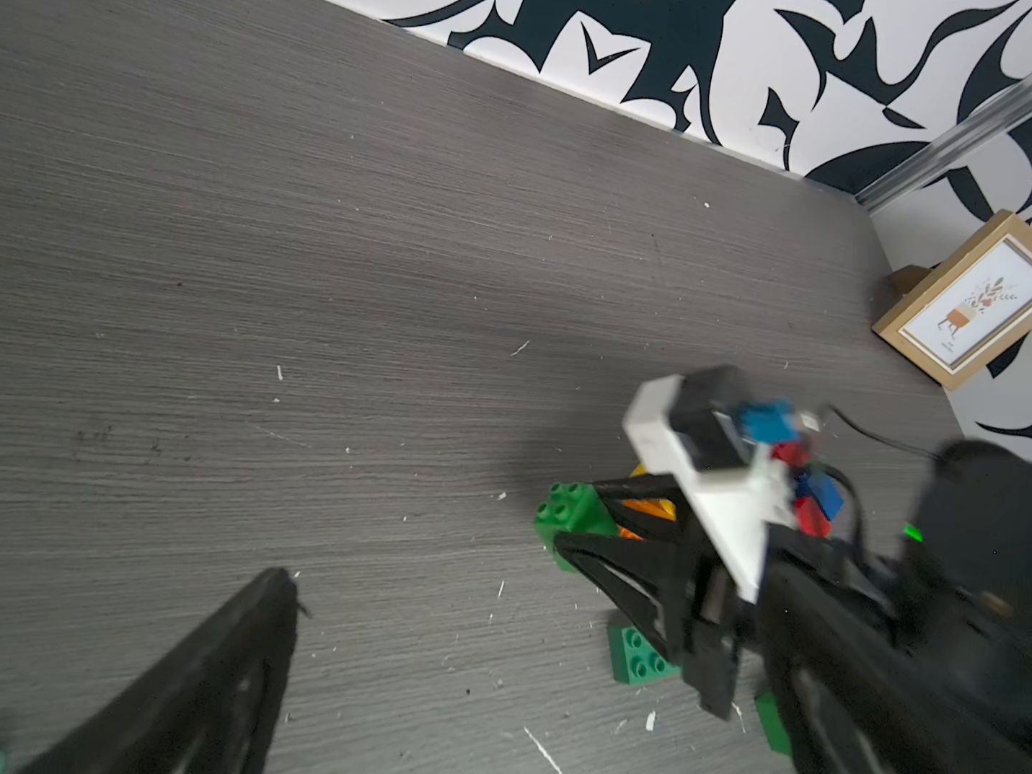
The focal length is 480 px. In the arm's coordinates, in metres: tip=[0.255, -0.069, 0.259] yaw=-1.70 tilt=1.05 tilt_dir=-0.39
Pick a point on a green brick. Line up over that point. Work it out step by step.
Green brick: at (575, 511)
Going straight down, the gripper lands at: (347, 615)
Gap right in the image ≈ 0.108 m
Gap up in the image ≈ 0.049 m
Image right, in the arm's axes = (cos(yaw), sin(yaw)) = (cos(-1.70), sin(-1.70)) = (-0.129, -0.992)
Image up, in the arm's axes = (-sin(yaw), cos(yaw)) = (0.992, -0.129)
Move = gap right × image right + gap up × image up = 0.108 × (-0.129, -0.992) + 0.049 × (0.992, -0.129) = (0.035, -0.113) m
Target = tip + move = (0.255, -0.069) + (0.035, -0.113) = (0.290, -0.182) m
Distance to move = √(0.035² + (-0.113)²) = 0.118 m
Lined up to begin with (within 0.02 m)? 0.118 ≥ 0.02, so no
